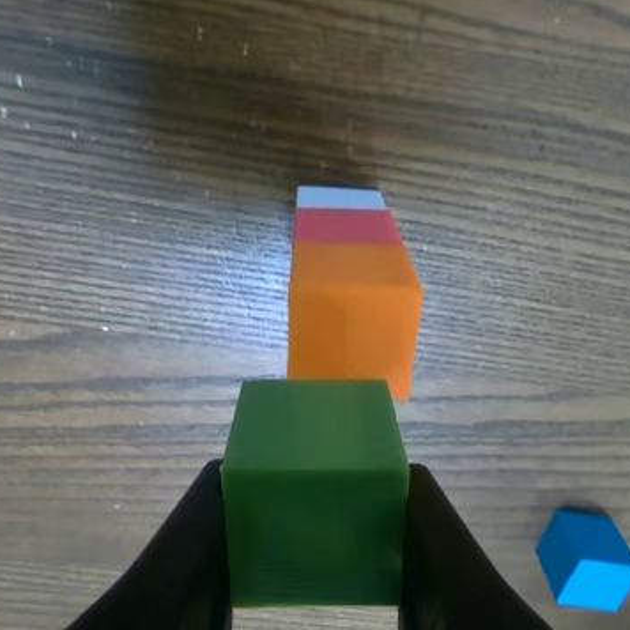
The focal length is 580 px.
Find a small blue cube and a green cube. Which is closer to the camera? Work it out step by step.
Small blue cube: pixel (586, 560), depth ≈ 22.0 cm
Green cube: pixel (315, 462), depth ≈ 8.3 cm
Depths: 8.3 < 22.0
Answer: green cube
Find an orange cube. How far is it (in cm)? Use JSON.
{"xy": [353, 310], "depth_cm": 11.2}
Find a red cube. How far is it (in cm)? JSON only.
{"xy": [338, 223], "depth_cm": 14.4}
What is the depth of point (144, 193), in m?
0.180
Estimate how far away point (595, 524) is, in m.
0.237
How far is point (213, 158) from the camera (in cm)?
17.5
